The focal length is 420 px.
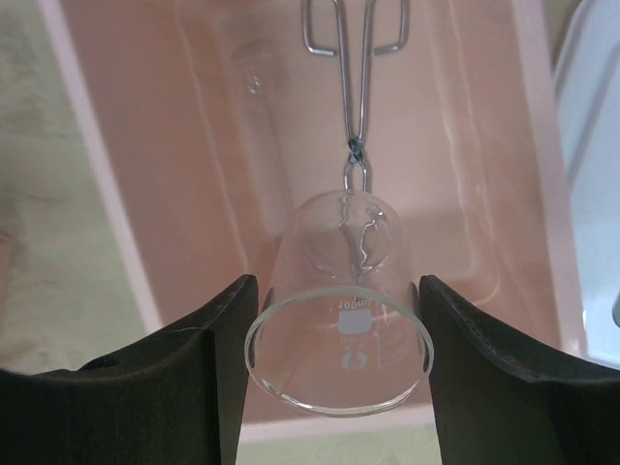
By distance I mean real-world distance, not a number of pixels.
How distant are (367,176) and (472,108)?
9.1 centimetres

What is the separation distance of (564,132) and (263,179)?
0.747ft

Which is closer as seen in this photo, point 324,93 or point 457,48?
point 457,48

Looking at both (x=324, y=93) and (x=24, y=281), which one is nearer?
(x=324, y=93)

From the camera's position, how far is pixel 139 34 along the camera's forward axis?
0.243 m

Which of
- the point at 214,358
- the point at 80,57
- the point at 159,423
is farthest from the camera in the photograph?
the point at 80,57

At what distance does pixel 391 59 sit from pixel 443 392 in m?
0.263

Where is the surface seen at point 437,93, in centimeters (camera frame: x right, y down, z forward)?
(9.4, -10.2, 30.3)

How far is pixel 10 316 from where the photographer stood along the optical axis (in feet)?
1.429

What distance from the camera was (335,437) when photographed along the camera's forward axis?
383mm

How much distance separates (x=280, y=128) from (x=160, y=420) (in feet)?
0.955

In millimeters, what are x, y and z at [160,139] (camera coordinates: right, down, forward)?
(-84, -53, 245)

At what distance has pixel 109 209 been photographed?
0.215m

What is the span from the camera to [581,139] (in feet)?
0.919

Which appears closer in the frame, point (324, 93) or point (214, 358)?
point (214, 358)

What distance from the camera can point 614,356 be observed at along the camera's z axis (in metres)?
0.301

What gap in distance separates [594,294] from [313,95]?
0.854ft

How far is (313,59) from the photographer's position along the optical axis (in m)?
0.319

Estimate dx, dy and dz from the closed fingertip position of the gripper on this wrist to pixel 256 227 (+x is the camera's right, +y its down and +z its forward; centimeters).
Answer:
(-5.4, -2.2, 20.5)

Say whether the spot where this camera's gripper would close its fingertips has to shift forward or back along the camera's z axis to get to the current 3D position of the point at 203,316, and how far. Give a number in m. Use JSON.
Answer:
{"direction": "back", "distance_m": 0.044}

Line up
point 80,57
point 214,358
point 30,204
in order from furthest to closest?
1. point 30,204
2. point 80,57
3. point 214,358

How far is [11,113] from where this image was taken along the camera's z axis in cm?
38.9

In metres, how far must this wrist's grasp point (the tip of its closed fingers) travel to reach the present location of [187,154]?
0.159

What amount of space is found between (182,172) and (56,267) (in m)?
0.233

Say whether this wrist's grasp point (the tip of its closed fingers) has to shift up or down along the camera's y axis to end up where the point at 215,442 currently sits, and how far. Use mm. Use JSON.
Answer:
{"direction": "down", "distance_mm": 29}

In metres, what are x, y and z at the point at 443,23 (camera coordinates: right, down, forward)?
(0.095, -0.148, 0.293)

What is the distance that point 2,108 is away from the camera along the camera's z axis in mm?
390
